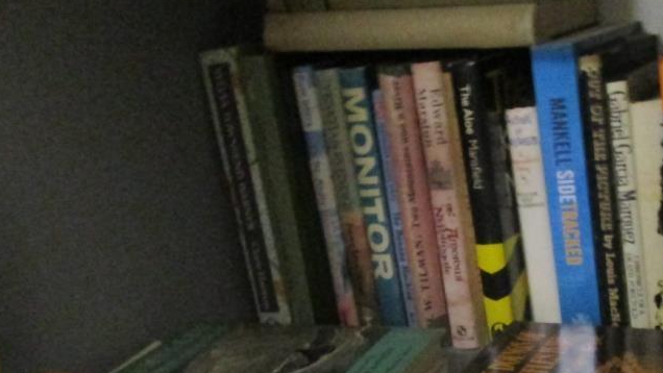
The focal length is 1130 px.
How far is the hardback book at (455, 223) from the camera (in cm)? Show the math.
Opposite edges: (428, 61), (473, 350)
Real size ≈ 23.5 cm
Size in the image = √((473 - 428)² + (350 - 61)²) = 292 px
Depth = focal length × real size / size in the image = 1130 × 23.5 / 292 = 90.9 cm
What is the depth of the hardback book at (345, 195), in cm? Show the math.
Opposite edges: (324, 69), (370, 324)
Real size ≈ 21.8 cm
Size in the image = √((370 - 324)² + (324 - 69)²) = 259 px
Depth = focal length × real size / size in the image = 1130 × 21.8 / 259 = 95.1 cm
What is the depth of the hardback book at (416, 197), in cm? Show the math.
Opposite edges: (389, 65), (429, 327)
Real size ≈ 21.6 cm
Size in the image = √((429 - 389)² + (327 - 65)²) = 265 px
Depth = focal length × real size / size in the image = 1130 × 21.6 / 265 = 92.1 cm
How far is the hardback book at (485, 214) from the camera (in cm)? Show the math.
Opposite edges: (472, 55), (513, 325)
Real size ≈ 21.6 cm
Size in the image = √((513 - 472)² + (325 - 55)²) = 273 px
Depth = focal length × real size / size in the image = 1130 × 21.6 / 273 = 89.4 cm
